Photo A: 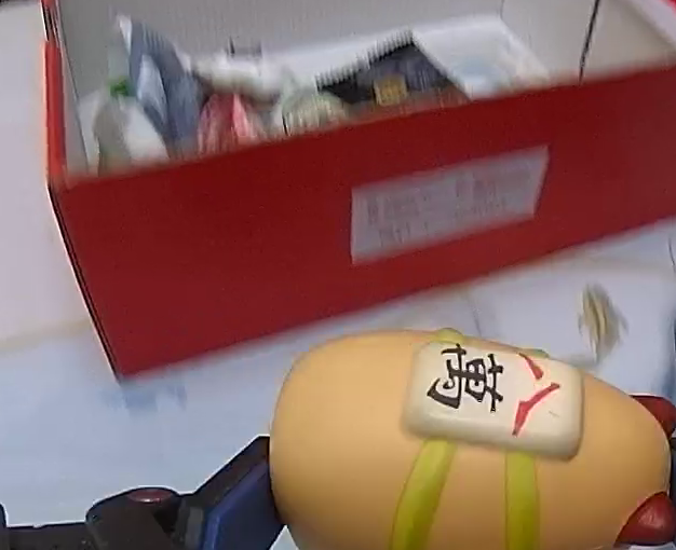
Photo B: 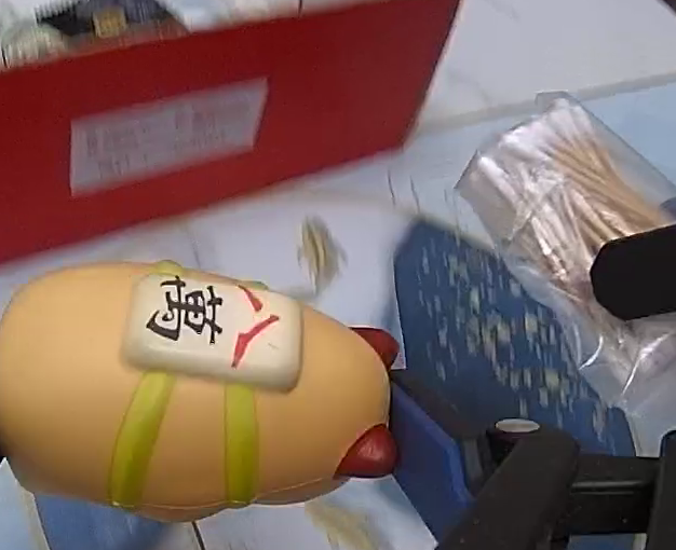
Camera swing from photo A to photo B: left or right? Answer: right
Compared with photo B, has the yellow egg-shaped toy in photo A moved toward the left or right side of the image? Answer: right
